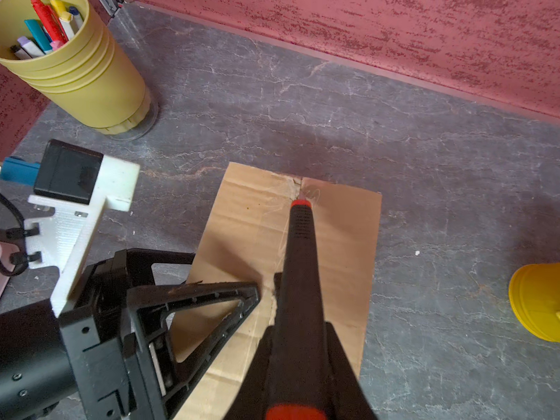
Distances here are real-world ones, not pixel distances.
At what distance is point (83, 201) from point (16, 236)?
36 millimetres

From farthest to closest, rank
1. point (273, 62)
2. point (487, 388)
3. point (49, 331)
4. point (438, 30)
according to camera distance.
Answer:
point (273, 62) > point (438, 30) > point (487, 388) > point (49, 331)

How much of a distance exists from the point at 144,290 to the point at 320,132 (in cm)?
33.7

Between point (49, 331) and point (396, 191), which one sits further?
point (396, 191)

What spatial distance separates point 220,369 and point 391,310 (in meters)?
0.24

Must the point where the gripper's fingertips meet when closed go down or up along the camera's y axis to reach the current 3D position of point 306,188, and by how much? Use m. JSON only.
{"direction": "up", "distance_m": 0.065}

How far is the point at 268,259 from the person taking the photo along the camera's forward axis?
0.18m

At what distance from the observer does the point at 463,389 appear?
0.930 ft

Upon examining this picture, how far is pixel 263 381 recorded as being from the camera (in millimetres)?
62

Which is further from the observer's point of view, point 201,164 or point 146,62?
point 146,62

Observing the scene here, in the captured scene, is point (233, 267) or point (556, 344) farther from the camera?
point (556, 344)

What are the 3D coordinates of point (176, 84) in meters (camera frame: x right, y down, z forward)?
(-0.185, -0.213, 0.436)

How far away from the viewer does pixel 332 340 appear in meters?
0.07

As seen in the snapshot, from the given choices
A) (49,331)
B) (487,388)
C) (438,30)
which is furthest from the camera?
(438,30)

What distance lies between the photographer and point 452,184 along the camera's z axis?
13.92 inches

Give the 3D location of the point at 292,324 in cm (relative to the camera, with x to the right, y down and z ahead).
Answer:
(0.4, 3.1, 6.8)

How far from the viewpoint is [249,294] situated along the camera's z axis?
0.548 feet

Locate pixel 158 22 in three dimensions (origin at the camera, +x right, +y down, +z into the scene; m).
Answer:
(-0.240, -0.350, 0.480)

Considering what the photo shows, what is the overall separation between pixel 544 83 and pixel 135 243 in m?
0.68

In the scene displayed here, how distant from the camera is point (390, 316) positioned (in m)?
0.31

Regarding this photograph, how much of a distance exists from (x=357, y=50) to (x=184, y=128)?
341mm

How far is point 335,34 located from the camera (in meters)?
0.42

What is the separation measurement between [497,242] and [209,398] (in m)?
0.41

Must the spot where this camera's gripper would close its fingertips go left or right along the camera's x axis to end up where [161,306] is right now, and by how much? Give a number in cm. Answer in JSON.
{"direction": "left", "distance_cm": 6.7}

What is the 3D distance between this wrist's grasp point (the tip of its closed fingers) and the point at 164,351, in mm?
81

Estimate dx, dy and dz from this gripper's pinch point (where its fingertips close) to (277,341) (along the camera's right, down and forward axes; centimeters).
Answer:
(-0.6, -1.5, -3.0)

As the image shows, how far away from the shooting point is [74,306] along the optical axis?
0.14m
